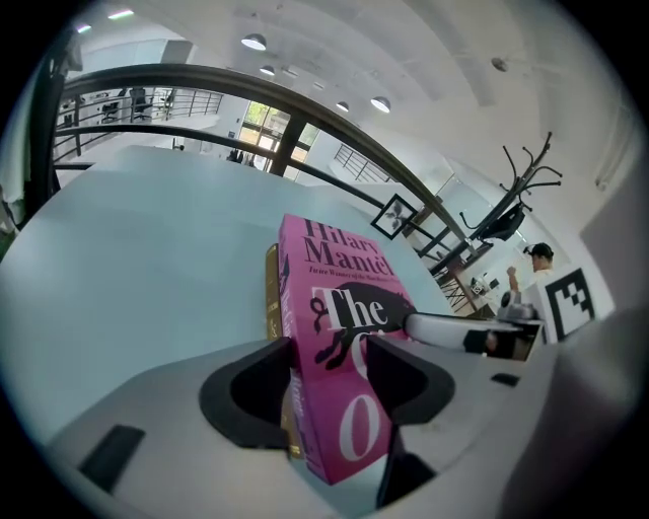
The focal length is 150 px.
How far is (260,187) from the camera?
1.190 feet

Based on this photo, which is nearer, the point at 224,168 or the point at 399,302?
the point at 399,302

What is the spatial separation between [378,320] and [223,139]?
70.4cm

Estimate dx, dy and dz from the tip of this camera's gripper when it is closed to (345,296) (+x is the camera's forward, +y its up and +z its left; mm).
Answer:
(40, 16, -11)

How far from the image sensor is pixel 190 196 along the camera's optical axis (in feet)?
0.732

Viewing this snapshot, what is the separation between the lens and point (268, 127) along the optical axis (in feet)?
15.516

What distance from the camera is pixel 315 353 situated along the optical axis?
0.333 feet

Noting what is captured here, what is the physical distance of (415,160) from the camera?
3.066m

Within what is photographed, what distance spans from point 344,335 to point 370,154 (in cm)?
68.5

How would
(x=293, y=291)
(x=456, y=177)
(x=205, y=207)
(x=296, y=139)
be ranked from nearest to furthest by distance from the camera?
1. (x=293, y=291)
2. (x=205, y=207)
3. (x=296, y=139)
4. (x=456, y=177)

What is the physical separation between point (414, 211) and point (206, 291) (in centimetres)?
61.7

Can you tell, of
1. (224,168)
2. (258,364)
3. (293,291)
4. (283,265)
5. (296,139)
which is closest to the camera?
(258,364)

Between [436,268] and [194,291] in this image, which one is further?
[436,268]

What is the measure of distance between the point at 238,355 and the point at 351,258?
154mm

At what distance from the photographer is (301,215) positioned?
363 millimetres

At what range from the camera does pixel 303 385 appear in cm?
8.6

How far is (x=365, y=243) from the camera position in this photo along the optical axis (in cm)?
22.9

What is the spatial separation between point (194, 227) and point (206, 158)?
323 mm

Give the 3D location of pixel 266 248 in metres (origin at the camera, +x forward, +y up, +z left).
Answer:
(0.240, 0.018, 0.099)

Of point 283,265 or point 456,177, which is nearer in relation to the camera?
point 283,265

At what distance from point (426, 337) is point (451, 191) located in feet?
16.366

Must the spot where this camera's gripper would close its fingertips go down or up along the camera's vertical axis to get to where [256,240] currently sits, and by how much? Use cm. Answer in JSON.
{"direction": "up", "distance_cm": 8.5}

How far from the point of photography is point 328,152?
18.176 ft

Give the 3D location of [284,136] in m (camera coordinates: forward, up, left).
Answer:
(0.446, 0.442, 0.149)

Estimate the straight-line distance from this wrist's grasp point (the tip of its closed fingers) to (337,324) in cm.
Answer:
2.2

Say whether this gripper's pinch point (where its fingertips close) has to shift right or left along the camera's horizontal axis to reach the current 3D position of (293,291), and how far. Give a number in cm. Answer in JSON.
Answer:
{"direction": "left", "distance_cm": 3.6}

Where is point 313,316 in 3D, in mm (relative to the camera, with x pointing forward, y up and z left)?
(124, -48, 10)
